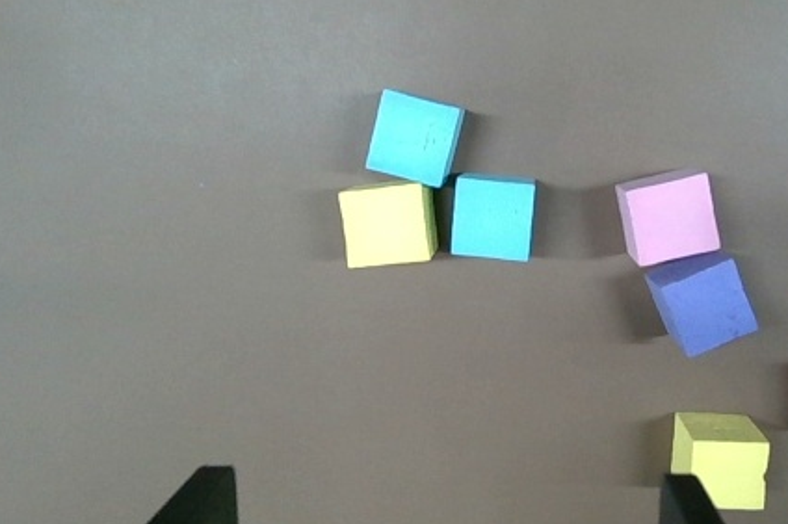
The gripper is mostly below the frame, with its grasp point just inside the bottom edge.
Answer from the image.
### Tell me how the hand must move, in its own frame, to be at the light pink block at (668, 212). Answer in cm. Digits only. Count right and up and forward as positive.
(+14.1, +4.8, +38.7)

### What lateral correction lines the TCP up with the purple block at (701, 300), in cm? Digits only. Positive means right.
+16.9

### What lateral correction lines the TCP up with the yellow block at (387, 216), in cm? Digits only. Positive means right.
-7.2

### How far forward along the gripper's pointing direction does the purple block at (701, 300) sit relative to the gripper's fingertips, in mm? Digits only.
390

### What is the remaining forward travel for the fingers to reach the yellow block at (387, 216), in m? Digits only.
0.390

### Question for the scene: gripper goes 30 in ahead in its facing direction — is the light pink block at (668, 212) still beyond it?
nope

